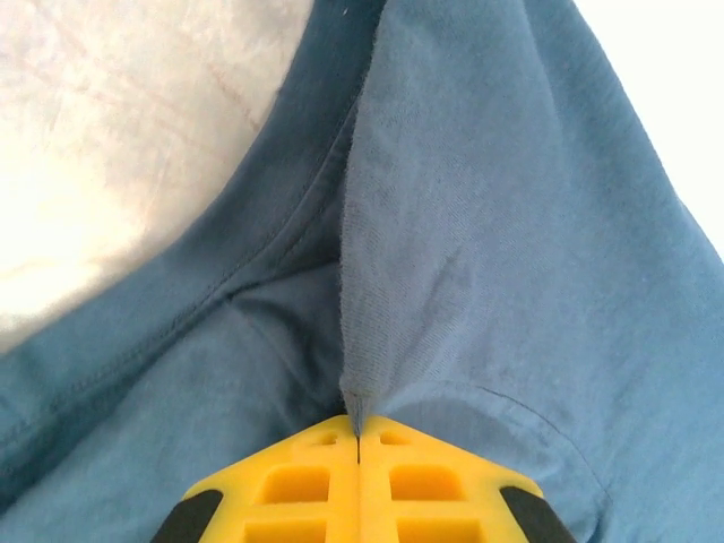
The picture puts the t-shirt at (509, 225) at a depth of 14.0cm.
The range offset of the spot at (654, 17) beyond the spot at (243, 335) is 2.7cm.
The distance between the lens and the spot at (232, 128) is 11.5cm.
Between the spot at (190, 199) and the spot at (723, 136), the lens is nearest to the spot at (190, 199).
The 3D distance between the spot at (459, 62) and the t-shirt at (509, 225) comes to 5.1cm.
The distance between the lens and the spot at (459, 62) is 12.1cm.
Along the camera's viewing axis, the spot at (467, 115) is 12.6cm out.
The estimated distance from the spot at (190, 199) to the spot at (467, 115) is 8.0cm.
